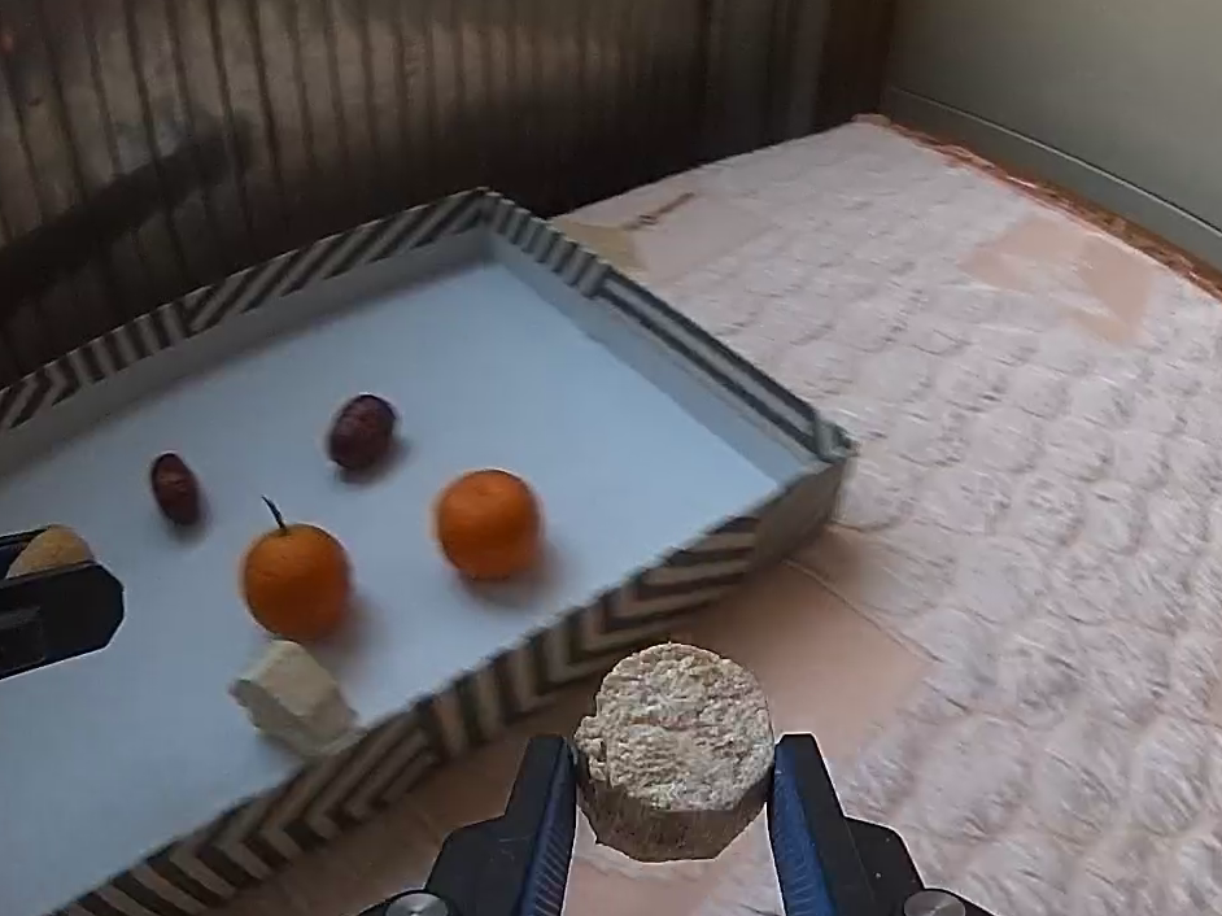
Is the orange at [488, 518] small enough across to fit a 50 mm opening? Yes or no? yes
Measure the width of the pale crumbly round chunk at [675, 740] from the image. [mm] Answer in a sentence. The width of the pale crumbly round chunk at [675, 740] is 29 mm.
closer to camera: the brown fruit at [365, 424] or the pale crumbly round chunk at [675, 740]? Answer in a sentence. Comparing the brown fruit at [365, 424] and the pale crumbly round chunk at [675, 740], the smaller distance from the camera belongs to the pale crumbly round chunk.
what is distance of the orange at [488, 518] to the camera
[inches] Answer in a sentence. From the viewpoint of this photo, the orange at [488, 518] is 8.6 in away.
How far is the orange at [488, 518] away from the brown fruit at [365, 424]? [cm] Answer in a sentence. In the real scene, the orange at [488, 518] and the brown fruit at [365, 424] are separated by 6.9 cm, point to point.
